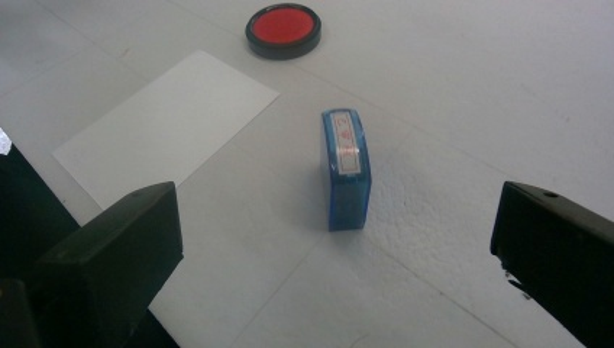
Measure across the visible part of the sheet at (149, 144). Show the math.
Actual size ≈ 14.9 cm
Edge pixels: (85, 189), (247, 76)
Size in pixels = √((247 - 85)² + (189 - 76)²) = 198 px
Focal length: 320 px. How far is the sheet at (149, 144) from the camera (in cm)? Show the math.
Distance = focal length × actual size / size in pixels = 320 × 14.9 / 198 = 24.1 cm
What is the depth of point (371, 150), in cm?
22.0
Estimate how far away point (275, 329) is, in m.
0.164
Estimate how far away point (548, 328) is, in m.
0.155
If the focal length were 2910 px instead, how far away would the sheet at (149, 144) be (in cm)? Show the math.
Distance = focal length × actual size / size in pixels = 2910 × 14.9 / 198 = 219.0 cm
